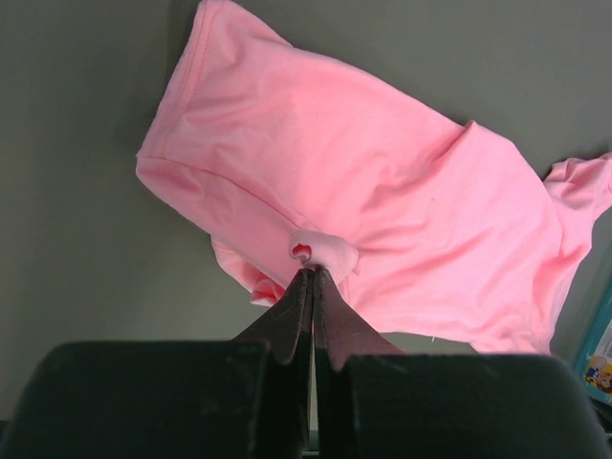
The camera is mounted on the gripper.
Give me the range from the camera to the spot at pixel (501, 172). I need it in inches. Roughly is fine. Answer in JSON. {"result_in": 14}
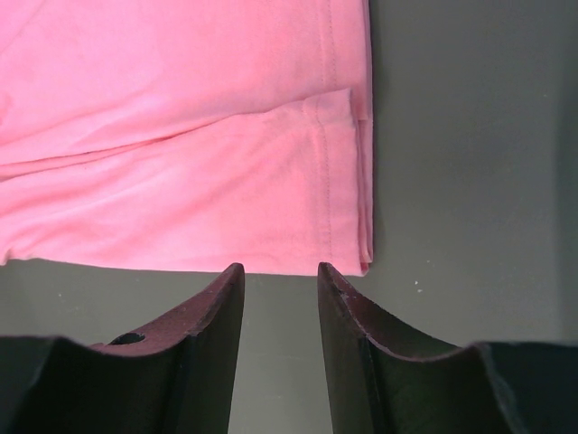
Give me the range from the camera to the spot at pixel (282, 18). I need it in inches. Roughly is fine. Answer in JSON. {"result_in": 7}
